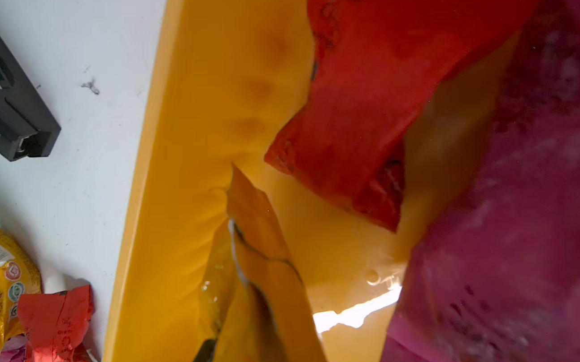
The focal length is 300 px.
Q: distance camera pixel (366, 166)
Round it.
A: Around 8 centimetres.
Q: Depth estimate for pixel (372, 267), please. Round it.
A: About 14 centimetres from the camera.
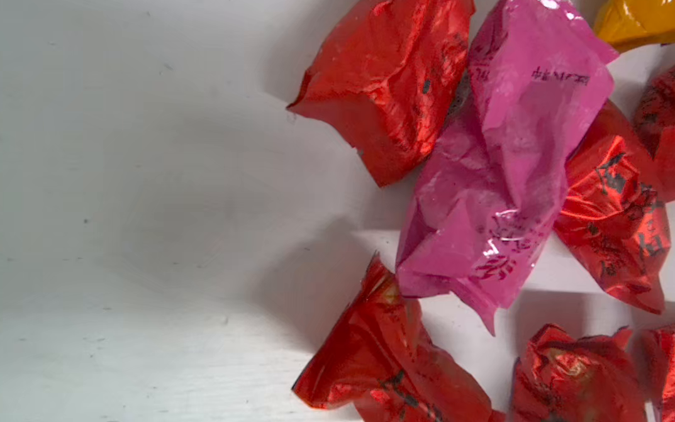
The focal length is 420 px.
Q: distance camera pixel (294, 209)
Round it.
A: Around 17 centimetres.
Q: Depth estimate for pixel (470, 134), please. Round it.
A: About 17 centimetres from the camera.
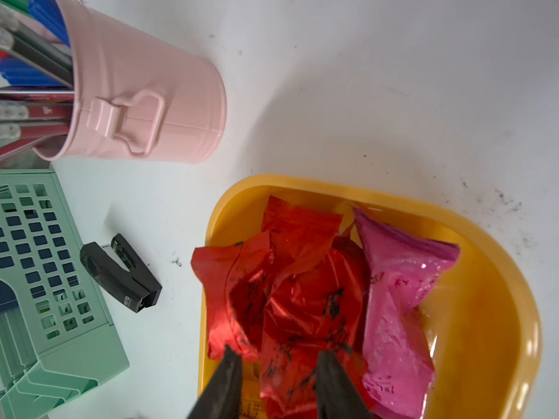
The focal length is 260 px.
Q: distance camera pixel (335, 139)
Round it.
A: Around 19 centimetres.
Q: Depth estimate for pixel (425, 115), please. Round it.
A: About 16 centimetres from the camera.
